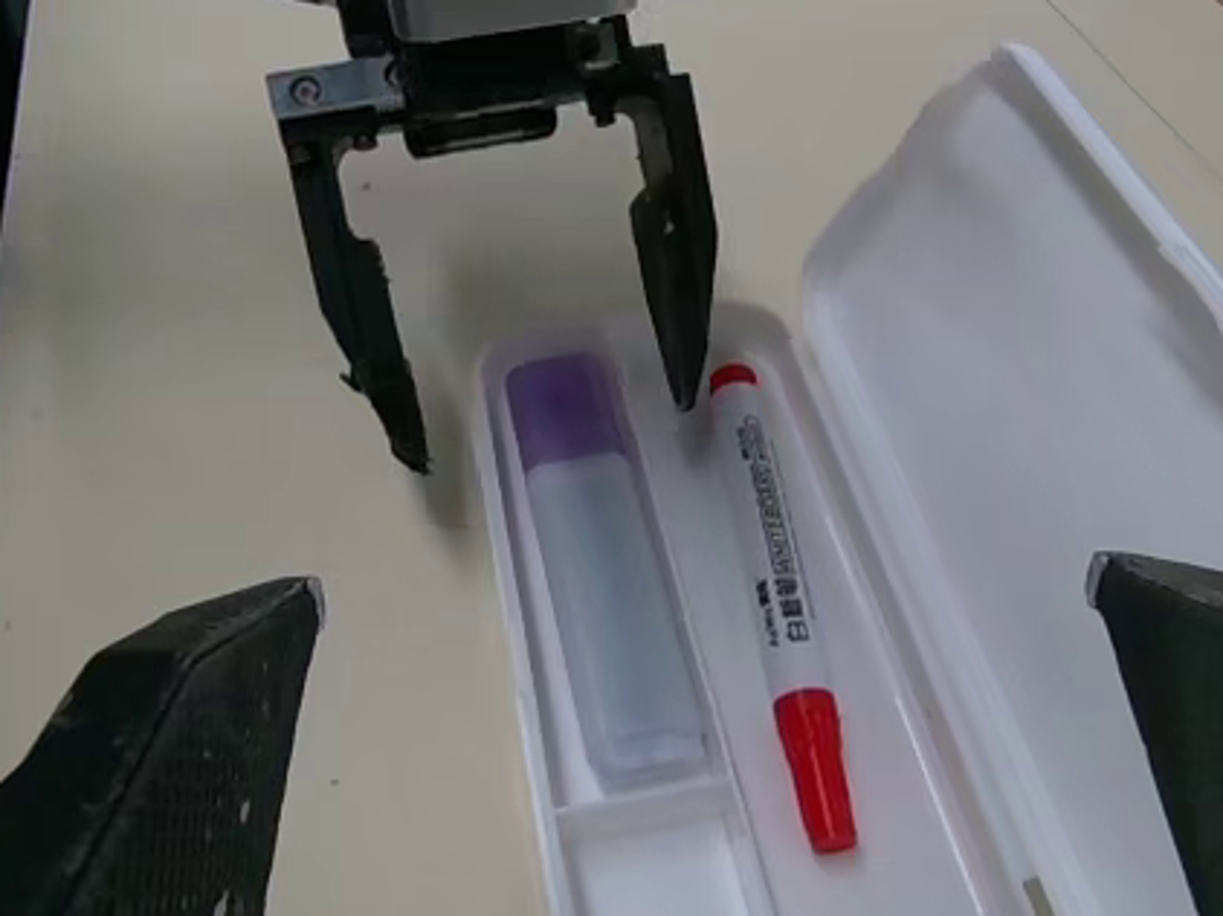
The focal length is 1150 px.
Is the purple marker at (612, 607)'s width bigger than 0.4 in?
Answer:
yes
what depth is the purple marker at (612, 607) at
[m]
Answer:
0.264 m
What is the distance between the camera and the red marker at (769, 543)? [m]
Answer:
0.268 m
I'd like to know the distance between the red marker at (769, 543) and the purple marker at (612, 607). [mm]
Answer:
40 mm
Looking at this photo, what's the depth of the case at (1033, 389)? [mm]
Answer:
236 mm
